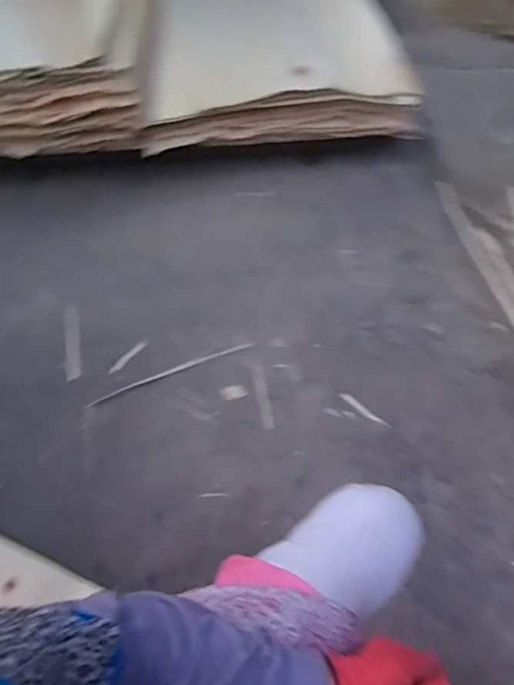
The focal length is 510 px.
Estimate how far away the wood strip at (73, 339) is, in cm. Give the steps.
Edge pixels: (72, 305), (72, 380)
Actual size ≈ 19.4 cm
Size in pixels = 380 − 305 = 75 px
Distance = focal length × actual size / size in pixels = 510 × 19.4 / 75 = 131.9 cm
